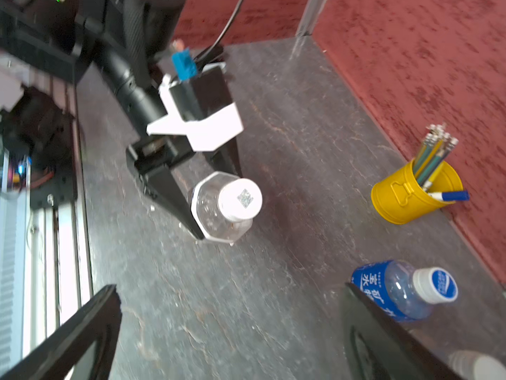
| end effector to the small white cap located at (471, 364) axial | 5.8 cm |
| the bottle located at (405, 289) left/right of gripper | right |
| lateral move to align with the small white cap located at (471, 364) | right: 22.4 cm |
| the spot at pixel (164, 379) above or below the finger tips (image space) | below |
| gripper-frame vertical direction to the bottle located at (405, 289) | down |
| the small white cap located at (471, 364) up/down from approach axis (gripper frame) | down: 16.4 cm |
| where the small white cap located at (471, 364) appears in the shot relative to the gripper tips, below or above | below |
